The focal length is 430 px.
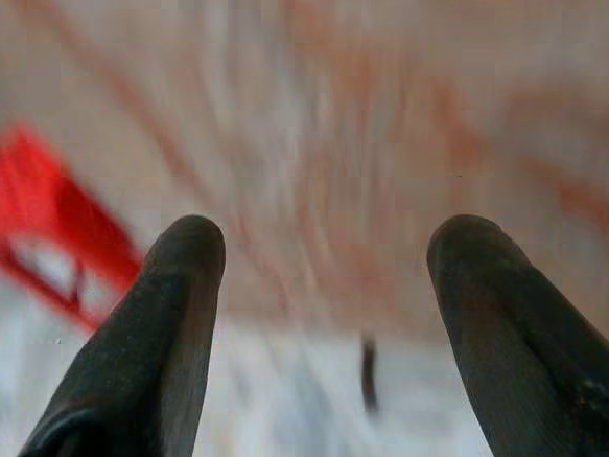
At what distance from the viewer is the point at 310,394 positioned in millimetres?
810

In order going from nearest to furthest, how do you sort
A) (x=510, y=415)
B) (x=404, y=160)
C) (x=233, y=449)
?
(x=510, y=415), (x=404, y=160), (x=233, y=449)

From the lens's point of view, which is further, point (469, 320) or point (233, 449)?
point (233, 449)

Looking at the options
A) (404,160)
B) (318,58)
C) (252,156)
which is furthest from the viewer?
(252,156)

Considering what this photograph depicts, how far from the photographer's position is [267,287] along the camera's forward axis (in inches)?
20.34

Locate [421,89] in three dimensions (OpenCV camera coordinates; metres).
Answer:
(0.063, -0.075, 0.231)

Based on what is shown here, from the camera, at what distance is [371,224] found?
0.350 m

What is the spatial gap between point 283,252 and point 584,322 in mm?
376

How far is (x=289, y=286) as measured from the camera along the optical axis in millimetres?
495

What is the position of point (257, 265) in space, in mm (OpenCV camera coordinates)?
(-53, 41, 476)

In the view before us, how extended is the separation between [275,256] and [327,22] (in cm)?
27.0

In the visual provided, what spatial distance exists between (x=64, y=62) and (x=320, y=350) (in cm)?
69.1

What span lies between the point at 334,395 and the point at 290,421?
0.315ft

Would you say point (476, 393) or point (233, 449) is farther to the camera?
point (233, 449)

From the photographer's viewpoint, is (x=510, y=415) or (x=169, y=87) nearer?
(x=510, y=415)

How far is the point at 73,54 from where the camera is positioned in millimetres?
286

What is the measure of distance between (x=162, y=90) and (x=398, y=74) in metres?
0.161

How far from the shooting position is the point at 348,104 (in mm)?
255

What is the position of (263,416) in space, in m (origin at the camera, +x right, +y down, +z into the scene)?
(-0.079, 0.363, 0.816)

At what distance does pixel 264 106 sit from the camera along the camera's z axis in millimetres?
275

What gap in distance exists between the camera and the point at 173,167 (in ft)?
1.193

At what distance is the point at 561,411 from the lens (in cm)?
5.9

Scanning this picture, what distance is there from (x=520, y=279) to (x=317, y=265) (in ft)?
1.192
